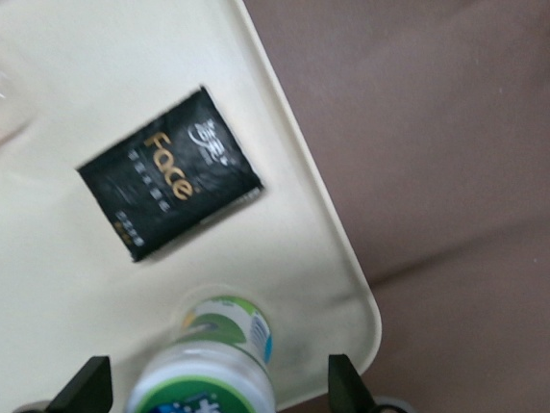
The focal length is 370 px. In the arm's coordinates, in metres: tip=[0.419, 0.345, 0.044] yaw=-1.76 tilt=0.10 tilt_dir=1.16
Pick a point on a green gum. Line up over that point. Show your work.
Green gum: at (205, 409)
Where the gripper would land: (223, 359)
Offset right in the image ≈ -0.001 m
Offset up in the image ≈ -0.002 m
Image right, in the arm's axes = (cos(yaw), sin(yaw)) = (cos(-1.76), sin(-1.76)) = (-0.188, -0.982)
Image up, in the arm's axes = (-sin(yaw), cos(yaw)) = (0.982, -0.188)
Move = offset right · image right + offset up · image up = -0.001 · (-0.188, -0.982) + (-0.002) · (0.982, -0.188) = (-0.002, 0.001) m
Target = tip + move = (0.419, 0.345) + (-0.002, 0.001) = (0.417, 0.346) m
Length of the move = √((-0.002)² + 0.001²) = 0.002 m
Already lined up (within 0.02 m)? 0.002 < 0.02, so yes
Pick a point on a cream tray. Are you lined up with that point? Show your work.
Cream tray: at (49, 290)
Where the gripper would land: (223, 359)
Offset right in the image ≈ -0.108 m
Offset up in the image ≈ 0.016 m
Image right, in the arm's axes = (cos(yaw), sin(yaw)) = (cos(-1.76), sin(-1.76)) = (-0.188, -0.982)
Image up, in the arm's axes = (-sin(yaw), cos(yaw)) = (0.982, -0.188)
Move = offset right · image right + offset up · image up = -0.108 · (-0.188, -0.982) + 0.016 · (0.982, -0.188) = (0.036, 0.103) m
Target = tip + move = (0.419, 0.345) + (0.036, 0.103) = (0.455, 0.448) m
Length of the move = √(0.036² + 0.103²) = 0.109 m
Lined up (within 0.02 m)? 0.109 ≥ 0.02, so no
